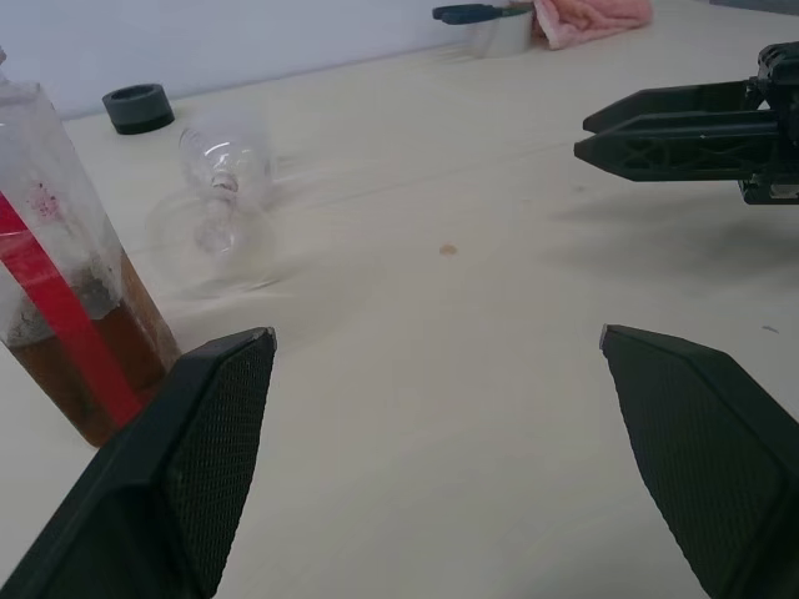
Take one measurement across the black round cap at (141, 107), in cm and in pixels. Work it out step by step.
Actual size ≈ 6.2 cm
Edge pixels: (110, 118), (166, 99)
Apparent size = √((166 - 110)² + (118 - 99)²) = 59 px
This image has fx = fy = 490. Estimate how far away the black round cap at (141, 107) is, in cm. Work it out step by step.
Distance = focal length · actual size / apparent size = 490 · 6.2 / 59 = 51.5 cm
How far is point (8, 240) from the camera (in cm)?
14.9
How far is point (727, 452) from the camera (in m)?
0.066
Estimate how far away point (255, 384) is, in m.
0.088
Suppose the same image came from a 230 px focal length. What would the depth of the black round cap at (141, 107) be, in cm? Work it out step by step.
Distance = focal length · actual size / apparent size = 230 · 6.2 / 59 = 24.2 cm
